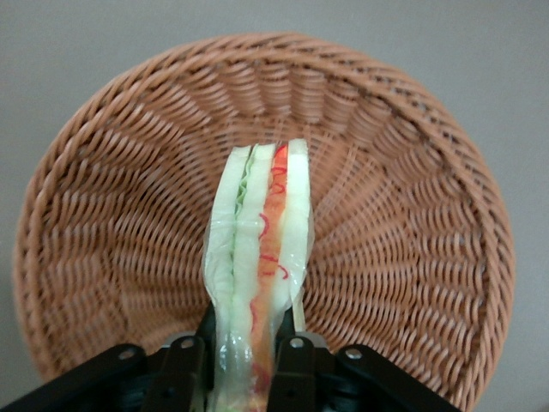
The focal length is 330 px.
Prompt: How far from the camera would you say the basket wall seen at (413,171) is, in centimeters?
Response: 20.5 centimeters

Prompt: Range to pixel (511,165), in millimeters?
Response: 239 millimeters

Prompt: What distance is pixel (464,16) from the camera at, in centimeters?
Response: 22.4 centimeters

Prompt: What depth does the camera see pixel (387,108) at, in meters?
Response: 0.182 meters

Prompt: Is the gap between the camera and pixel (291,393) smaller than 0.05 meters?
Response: no

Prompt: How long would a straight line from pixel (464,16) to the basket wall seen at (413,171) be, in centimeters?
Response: 11.7 centimeters

